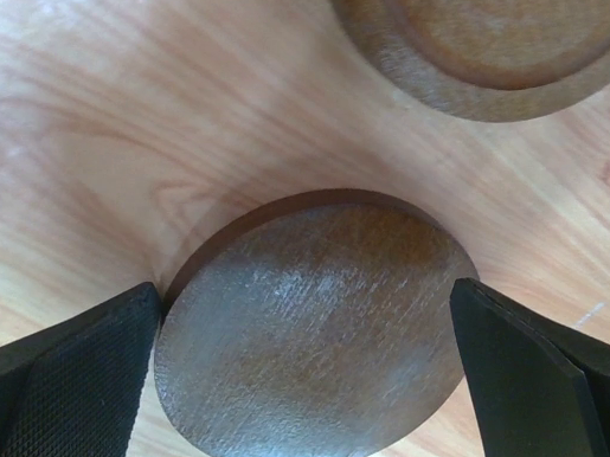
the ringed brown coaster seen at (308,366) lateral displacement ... Right: 0.2 centimeters.
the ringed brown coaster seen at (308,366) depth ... 16.3 centimeters.
